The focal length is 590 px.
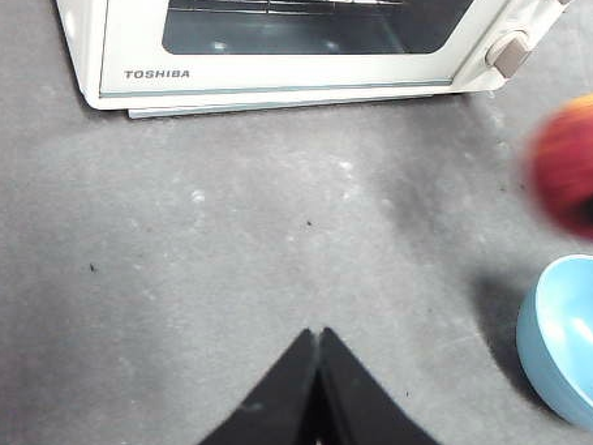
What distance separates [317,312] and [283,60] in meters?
0.173

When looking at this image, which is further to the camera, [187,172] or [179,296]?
[187,172]

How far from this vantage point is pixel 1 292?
328 mm

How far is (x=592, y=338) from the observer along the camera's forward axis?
428mm

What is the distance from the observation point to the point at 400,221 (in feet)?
1.475

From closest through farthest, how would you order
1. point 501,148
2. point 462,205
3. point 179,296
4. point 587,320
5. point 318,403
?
point 318,403
point 179,296
point 587,320
point 462,205
point 501,148

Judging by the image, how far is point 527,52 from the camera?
47.0 cm

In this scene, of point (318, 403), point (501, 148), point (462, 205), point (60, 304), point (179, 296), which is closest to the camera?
point (318, 403)

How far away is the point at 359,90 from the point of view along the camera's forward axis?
18.25 inches

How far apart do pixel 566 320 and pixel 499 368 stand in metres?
0.074

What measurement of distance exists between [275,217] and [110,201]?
10.9 centimetres

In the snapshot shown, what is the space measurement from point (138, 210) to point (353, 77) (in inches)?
7.62

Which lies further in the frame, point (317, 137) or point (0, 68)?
point (317, 137)

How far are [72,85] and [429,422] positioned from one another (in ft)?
1.078

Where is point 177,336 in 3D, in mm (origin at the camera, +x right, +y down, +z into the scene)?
(-68, 65, 345)

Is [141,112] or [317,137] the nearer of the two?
[141,112]

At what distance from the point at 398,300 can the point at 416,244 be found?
0.054 meters

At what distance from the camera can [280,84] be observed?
0.429 metres

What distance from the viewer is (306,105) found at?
1.581 feet

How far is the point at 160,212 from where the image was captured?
1.269 ft

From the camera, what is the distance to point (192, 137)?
429 mm

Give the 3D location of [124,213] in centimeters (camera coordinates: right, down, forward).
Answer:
(-10.8, -0.6, 37.8)

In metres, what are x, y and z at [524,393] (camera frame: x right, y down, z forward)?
(0.154, 0.115, 0.401)
